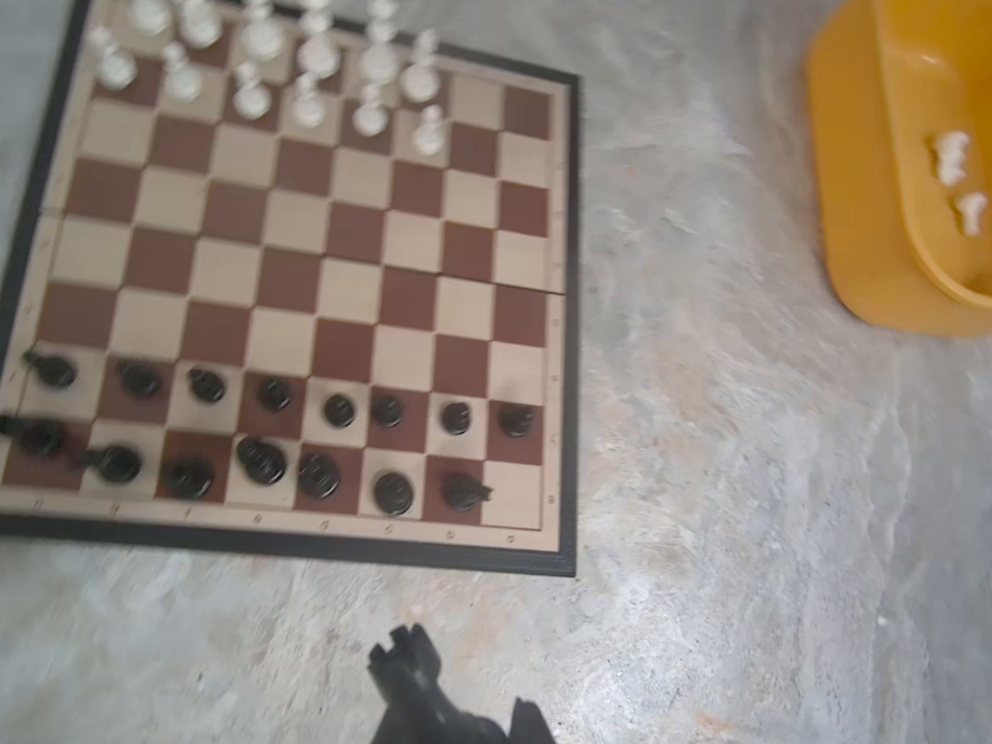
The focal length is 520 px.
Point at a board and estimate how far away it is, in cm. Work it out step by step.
Location: (330, 261)
Edge pixels: (12, 245), (575, 288)
Apparent span = √((575 − 12)² + (288 − 245)²) = 565 px
Physical span ≈ 29.0 cm
Distance = focal length × physical span / apparent span = 520 × 29.0 / 565 = 26.7 cm
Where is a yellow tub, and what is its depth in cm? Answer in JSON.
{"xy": [951, 47], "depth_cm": 41.1}
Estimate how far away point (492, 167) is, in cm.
31.0
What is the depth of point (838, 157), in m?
0.349
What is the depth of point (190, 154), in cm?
27.8
